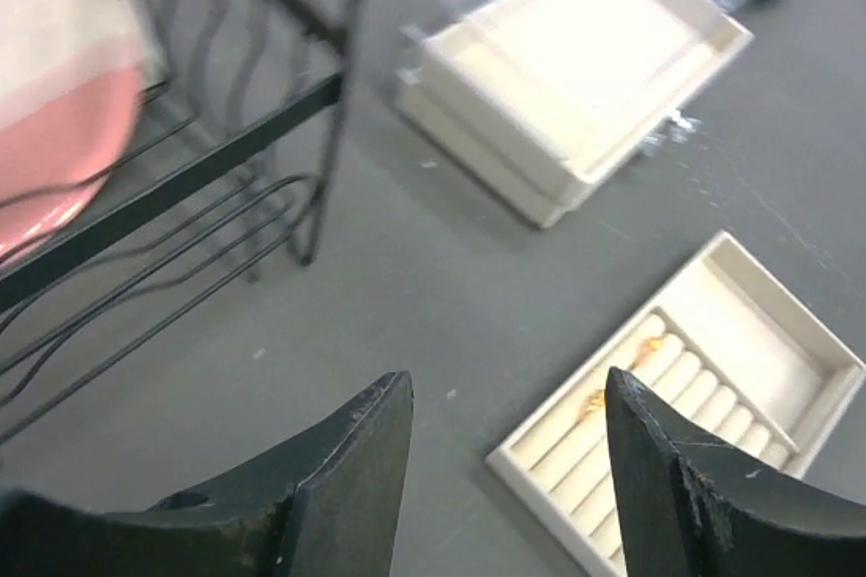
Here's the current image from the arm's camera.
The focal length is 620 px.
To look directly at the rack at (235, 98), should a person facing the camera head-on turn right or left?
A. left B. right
B.
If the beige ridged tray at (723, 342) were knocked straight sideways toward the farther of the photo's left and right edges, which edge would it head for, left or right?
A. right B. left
B.
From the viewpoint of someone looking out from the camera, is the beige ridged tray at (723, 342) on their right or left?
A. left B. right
B.
